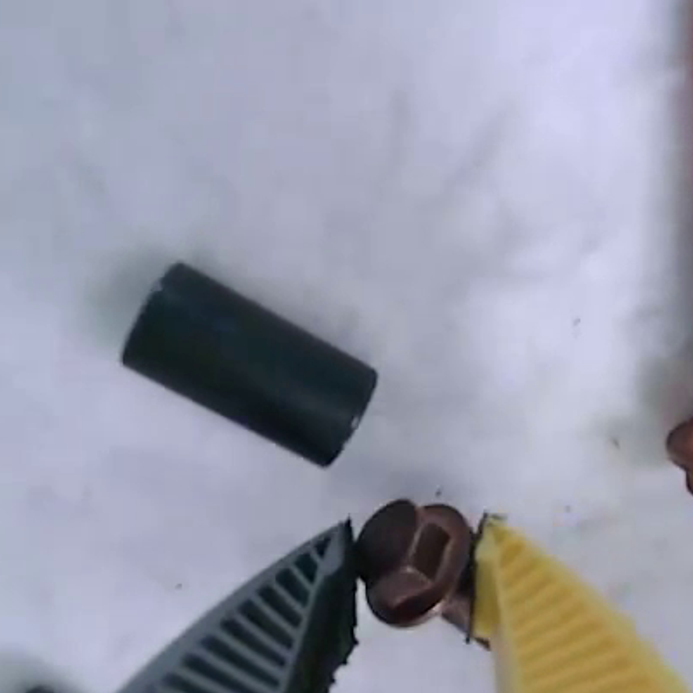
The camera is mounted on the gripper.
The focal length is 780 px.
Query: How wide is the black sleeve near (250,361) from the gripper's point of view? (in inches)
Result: 0.7 in, roughly.
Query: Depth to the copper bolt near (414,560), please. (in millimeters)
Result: Somewhere near 118 mm.
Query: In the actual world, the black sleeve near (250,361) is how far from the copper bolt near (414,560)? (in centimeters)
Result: Around 3.9 cm, point to point.
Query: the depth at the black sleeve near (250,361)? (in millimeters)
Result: It's roughly 116 mm from the lens.
